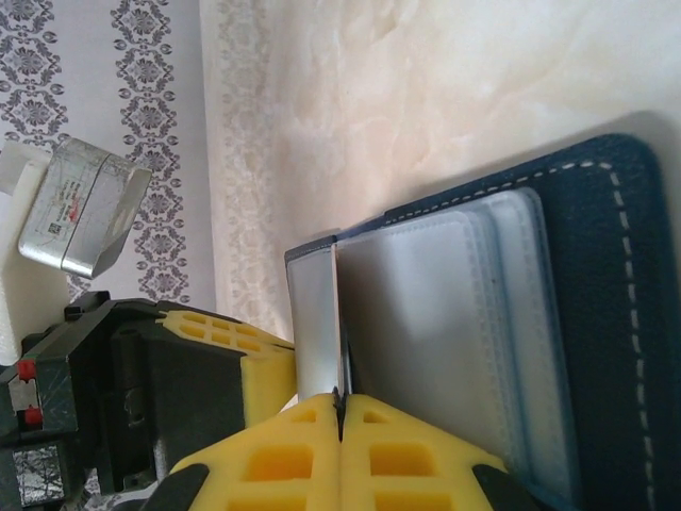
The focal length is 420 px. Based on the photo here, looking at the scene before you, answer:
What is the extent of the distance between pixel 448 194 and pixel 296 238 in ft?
0.381

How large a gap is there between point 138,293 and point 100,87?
0.940 ft

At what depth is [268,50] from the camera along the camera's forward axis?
0.212 metres

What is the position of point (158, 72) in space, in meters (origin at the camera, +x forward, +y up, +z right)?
(0.565, 0.255, -0.249)

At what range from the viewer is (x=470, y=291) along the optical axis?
0.247 feet

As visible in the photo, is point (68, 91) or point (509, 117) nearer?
point (509, 117)

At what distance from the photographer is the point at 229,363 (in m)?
0.151

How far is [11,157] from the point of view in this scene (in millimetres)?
135

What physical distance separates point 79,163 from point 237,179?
20.3 cm

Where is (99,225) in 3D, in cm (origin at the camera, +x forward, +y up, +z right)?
(13.8, 1.2, -8.0)

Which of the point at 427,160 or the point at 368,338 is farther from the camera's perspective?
the point at 368,338

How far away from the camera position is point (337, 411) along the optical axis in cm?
8.2

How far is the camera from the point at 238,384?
15.2cm

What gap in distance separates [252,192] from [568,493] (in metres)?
0.254

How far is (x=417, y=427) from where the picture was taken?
0.243 ft

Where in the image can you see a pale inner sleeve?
[315,318]

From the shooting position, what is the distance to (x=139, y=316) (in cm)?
17.1
